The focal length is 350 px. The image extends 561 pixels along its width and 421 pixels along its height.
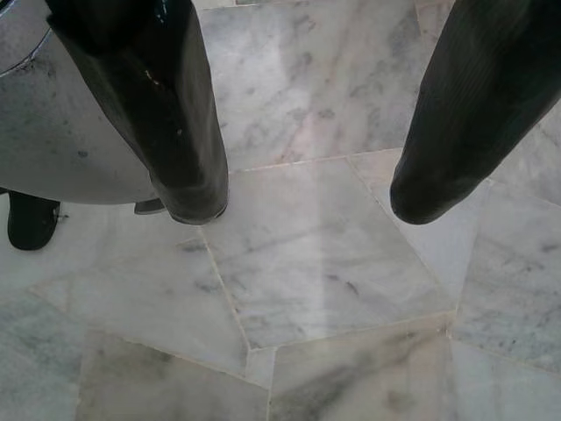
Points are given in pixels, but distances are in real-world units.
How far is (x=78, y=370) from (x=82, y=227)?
236mm

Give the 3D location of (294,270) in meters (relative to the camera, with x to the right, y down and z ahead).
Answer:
(0.020, 0.100, 0.614)

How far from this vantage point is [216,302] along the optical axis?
596 mm

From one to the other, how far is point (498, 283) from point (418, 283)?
16.3cm

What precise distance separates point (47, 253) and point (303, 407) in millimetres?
508

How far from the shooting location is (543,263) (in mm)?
670

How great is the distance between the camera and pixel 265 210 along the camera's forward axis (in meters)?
0.615

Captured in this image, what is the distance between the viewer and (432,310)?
25.07 inches

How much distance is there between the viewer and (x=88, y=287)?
57.5 cm

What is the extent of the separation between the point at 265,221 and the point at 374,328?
0.276 metres

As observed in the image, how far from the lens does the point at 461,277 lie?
648 millimetres

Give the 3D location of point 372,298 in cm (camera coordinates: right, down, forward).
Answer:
(16.3, 15.3, 62.6)

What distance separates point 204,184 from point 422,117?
0.167 ft

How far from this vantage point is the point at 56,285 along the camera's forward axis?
1.869ft

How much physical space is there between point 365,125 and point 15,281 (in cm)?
66.0

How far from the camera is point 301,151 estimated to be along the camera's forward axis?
24.76 inches

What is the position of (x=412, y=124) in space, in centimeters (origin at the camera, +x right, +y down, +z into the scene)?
(3.2, -2.2, 8.5)

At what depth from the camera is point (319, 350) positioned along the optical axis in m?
0.609
